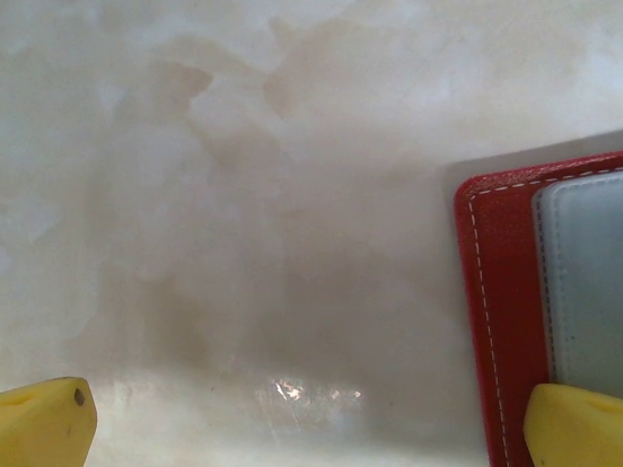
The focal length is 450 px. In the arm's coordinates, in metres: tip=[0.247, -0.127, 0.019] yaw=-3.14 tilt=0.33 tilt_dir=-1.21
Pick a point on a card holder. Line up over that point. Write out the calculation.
Card holder: at (605, 227)
Going straight down, the gripper lands at: (315, 381)
Gap right in the image ~ 0.056 m
Gap up in the image ~ 0.038 m
Image right, in the arm's axes = (cos(yaw), sin(yaw)) = (cos(-3.14), sin(-3.14)) = (-1.000, -0.002)
Image up, in the arm's axes = (-sin(yaw), cos(yaw)) = (0.002, -1.000)
Move = gap right * image right + gap up * image up = 0.056 * (-1.000, -0.002) + 0.038 * (0.002, -1.000) = (-0.056, -0.038) m
New position = tip + move = (0.247, -0.127) + (-0.056, -0.038) = (0.191, -0.165) m
Length of the move = sqrt((-0.056)**2 + (-0.038)**2) = 0.068 m
Lined up before the move (within 0.02 m)? 0.068 >= 0.02, so no
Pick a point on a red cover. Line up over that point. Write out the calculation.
Red cover: at (492, 203)
Going straight down, the gripper lands at: (315, 381)
Gap right in the image ~ 0.036 m
Gap up in the image ~ 0.042 m
Image right, in the arm's axes = (cos(yaw), sin(yaw)) = (cos(-3.14), sin(-3.14)) = (-1.000, -0.002)
Image up, in the arm's axes = (-sin(yaw), cos(yaw)) = (0.002, -1.000)
Move = gap right * image right + gap up * image up = 0.036 * (-1.000, -0.002) + 0.042 * (0.002, -1.000) = (-0.036, -0.042) m
New position = tip + move = (0.247, -0.127) + (-0.036, -0.042) = (0.211, -0.169) m
Length of the move = sqrt((-0.036)**2 + (-0.042)**2) = 0.055 m
Lined up before the move (within 0.02 m)? 0.055 >= 0.02, so no
